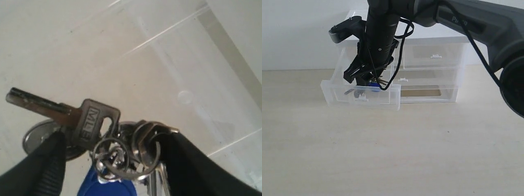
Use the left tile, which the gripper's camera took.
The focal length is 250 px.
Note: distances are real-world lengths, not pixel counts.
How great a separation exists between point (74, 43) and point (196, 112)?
0.154 metres

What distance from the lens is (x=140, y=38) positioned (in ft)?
0.886

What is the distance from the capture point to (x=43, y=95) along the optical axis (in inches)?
10.28

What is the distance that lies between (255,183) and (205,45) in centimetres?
16.5

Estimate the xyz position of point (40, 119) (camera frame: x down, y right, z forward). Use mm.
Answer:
(22, -95, 262)

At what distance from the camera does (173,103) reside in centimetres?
27.8

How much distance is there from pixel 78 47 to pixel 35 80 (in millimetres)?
57

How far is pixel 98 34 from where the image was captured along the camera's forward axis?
26.5 centimetres

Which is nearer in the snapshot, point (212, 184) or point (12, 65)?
point (212, 184)

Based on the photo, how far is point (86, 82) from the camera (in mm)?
266

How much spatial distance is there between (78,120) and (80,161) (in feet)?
0.513

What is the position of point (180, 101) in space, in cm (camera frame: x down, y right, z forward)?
(0.4, 5.4, 27.8)

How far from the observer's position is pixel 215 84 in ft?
0.924

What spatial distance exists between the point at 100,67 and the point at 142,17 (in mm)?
72

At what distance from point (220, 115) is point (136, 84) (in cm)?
9.8

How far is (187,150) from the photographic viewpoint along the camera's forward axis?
100mm

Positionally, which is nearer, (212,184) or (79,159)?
(212,184)

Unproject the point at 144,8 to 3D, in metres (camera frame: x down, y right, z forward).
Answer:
(-0.098, 0.015, 0.269)

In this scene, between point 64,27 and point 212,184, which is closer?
point 212,184

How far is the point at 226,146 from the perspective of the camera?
28.5 cm

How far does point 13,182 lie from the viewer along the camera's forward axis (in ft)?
0.244
